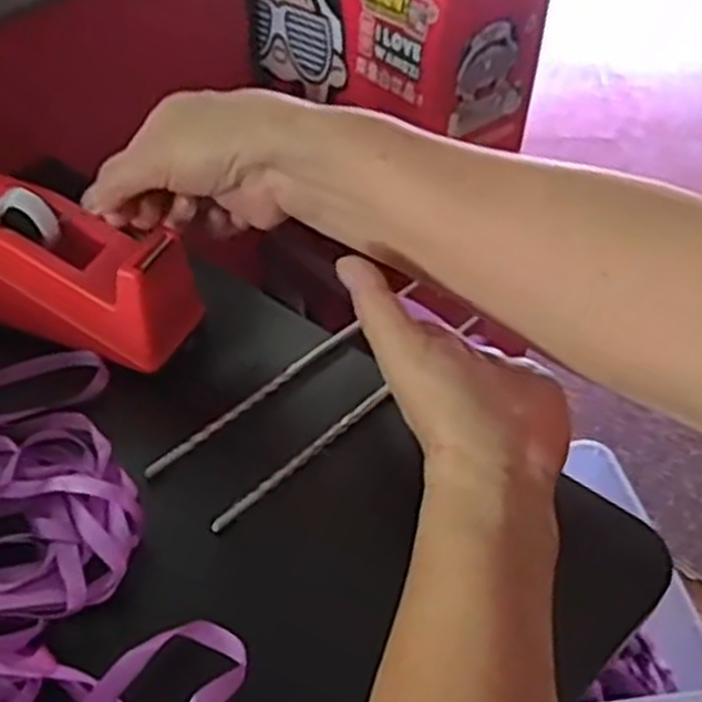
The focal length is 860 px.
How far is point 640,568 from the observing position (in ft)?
1.317

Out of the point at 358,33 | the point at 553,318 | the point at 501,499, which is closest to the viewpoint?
the point at 501,499

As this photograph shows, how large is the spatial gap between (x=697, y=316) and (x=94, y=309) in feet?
0.961

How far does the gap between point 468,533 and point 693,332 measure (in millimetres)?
117

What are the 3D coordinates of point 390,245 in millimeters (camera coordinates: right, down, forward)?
(16, -45, 414)

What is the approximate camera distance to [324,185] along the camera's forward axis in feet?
1.339

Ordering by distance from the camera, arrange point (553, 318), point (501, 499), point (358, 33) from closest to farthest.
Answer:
point (501, 499) → point (553, 318) → point (358, 33)

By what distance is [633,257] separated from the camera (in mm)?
359

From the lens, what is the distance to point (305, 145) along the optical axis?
40.2 centimetres

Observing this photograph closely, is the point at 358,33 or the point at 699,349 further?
the point at 358,33

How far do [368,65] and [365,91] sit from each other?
1.9 centimetres

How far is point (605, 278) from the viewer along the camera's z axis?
14.33 inches

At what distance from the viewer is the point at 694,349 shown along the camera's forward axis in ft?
1.178

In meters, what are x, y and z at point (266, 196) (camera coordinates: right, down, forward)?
(-0.042, -0.071, 0.430)

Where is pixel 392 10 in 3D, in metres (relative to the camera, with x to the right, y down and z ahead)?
(0.024, -0.222, 0.635)

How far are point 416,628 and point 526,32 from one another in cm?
48.1

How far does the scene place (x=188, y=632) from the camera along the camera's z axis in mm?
357

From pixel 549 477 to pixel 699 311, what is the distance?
0.275 ft

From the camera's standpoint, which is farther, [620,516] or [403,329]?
[620,516]

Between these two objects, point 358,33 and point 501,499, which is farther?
point 358,33

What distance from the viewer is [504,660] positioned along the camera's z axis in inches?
11.83

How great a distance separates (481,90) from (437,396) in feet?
1.196

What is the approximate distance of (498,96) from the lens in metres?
0.675
